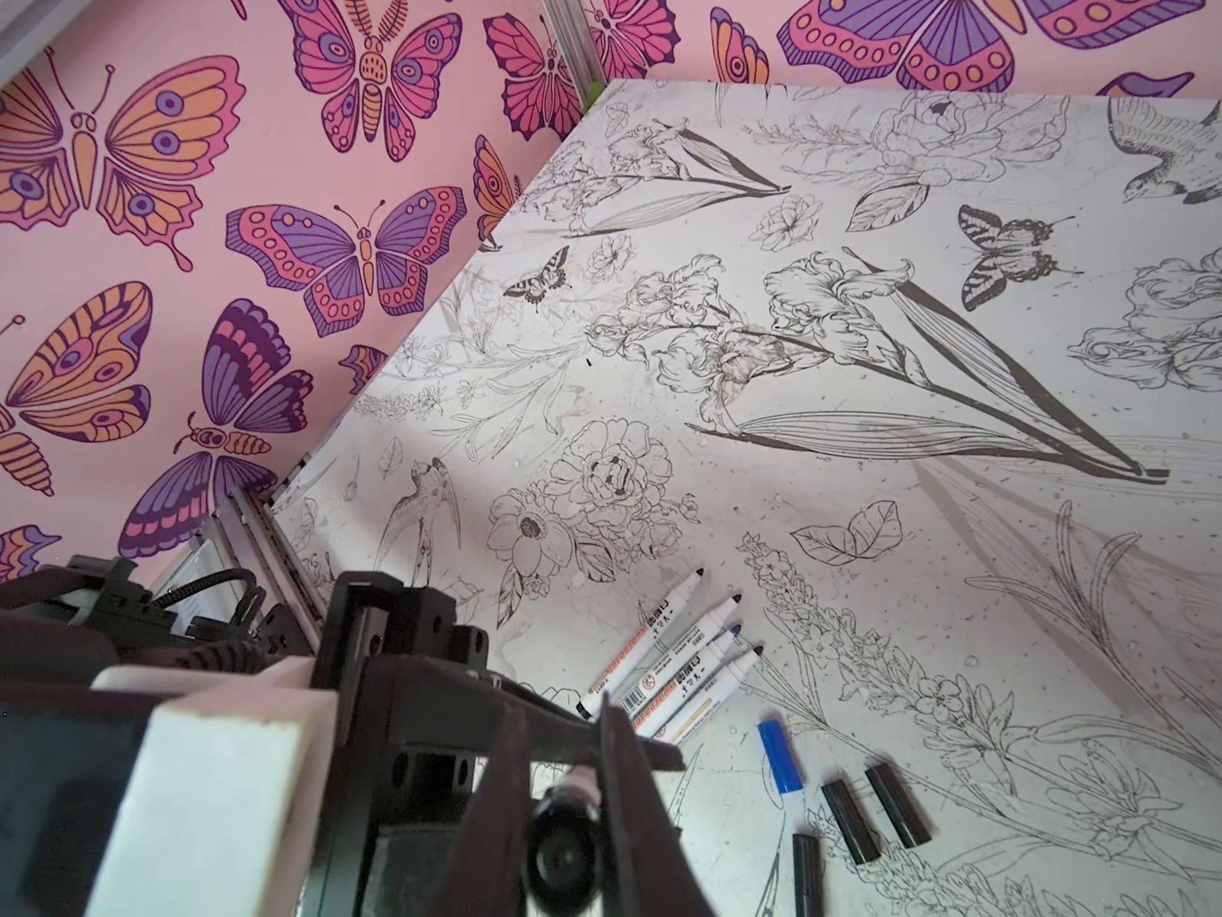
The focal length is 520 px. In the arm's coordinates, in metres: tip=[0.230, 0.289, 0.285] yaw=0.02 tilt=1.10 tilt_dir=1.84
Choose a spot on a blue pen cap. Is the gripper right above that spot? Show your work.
Blue pen cap: pixel (771, 730)
Spot straight below the gripper: (756, 782)
Offset right in the picture ≈ 0.014 m
Offset up in the picture ≈ 0.024 m
Picture right, in the arm's axes = (cos(yaw), sin(yaw)) = (cos(0.02), sin(0.02)) = (1.000, 0.020)
Picture up, in the arm's axes = (-sin(yaw), cos(yaw)) = (-0.020, 1.000)
Move = offset right × picture right + offset up × picture up = 0.014 × (1.000, 0.020) + 0.024 × (-0.020, 1.000) = (0.014, 0.024) m
Goal = tip + move = (0.230, 0.289) + (0.014, 0.024) = (0.244, 0.313) m
Distance to move = √(0.014² + 0.024²) = 0.028 m
Lined up (within 0.02 m)? 0.028 ≥ 0.02, so no
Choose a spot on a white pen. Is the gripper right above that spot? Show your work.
White pen: pixel (679, 597)
Spot straight below the gripper: (756, 782)
Offset right in the picture ≈ -0.029 m
Offset up in the picture ≈ 0.103 m
Picture right, in the arm's axes = (cos(yaw), sin(yaw)) = (cos(0.02), sin(0.02)) = (1.000, 0.020)
Picture up, in the arm's axes = (-sin(yaw), cos(yaw)) = (-0.020, 1.000)
Move = offset right × picture right + offset up × picture up = -0.029 × (1.000, 0.020) + 0.103 × (-0.020, 1.000) = (-0.031, 0.102) m
Goal = tip + move = (0.230, 0.289) + (-0.031, 0.102) = (0.199, 0.391) m
Distance to move = √((-0.031)² + 0.102²) = 0.107 m
Lined up (within 0.02 m)? 0.107 ≥ 0.02, so no
